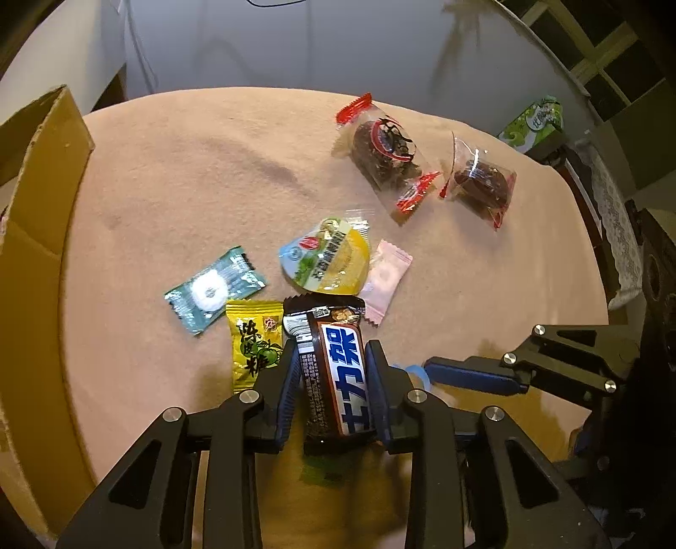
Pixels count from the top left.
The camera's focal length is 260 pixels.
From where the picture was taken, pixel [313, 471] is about 4.2 inches away.
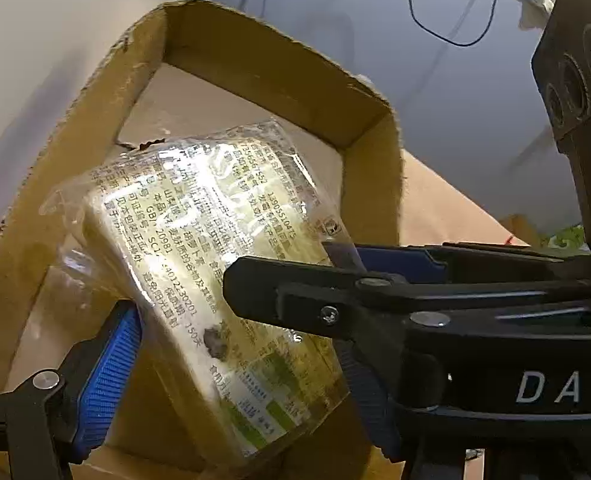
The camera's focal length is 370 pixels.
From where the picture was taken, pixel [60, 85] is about 6.5 inches away.
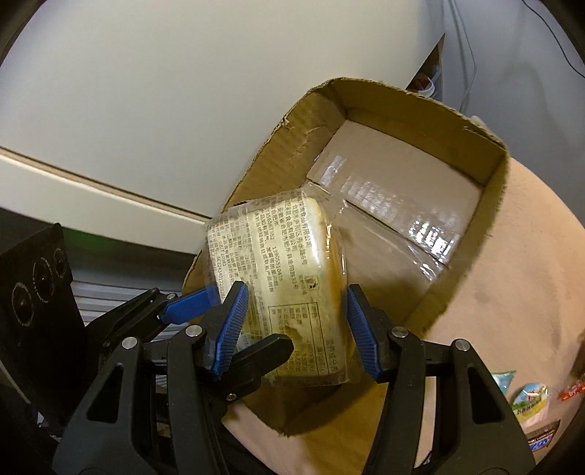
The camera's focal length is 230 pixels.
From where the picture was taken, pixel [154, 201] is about 6.7 inches away.
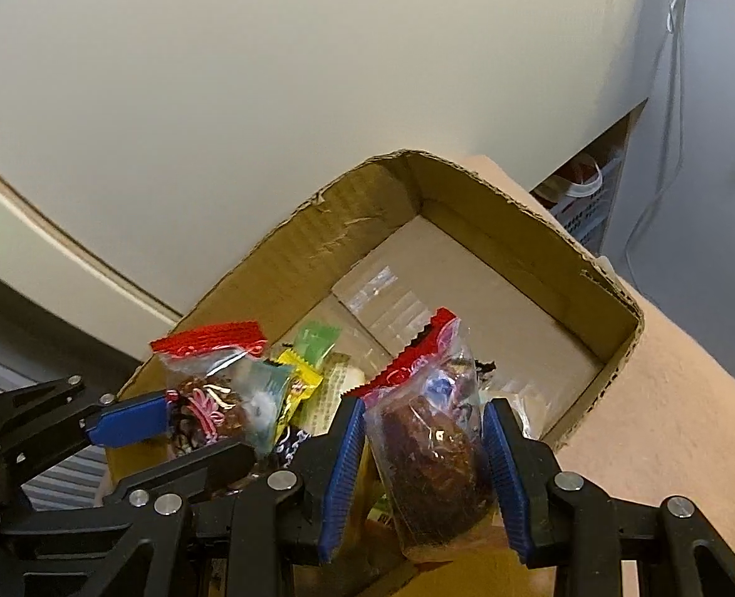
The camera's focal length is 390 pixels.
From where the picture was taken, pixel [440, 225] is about 9.3 inches away.
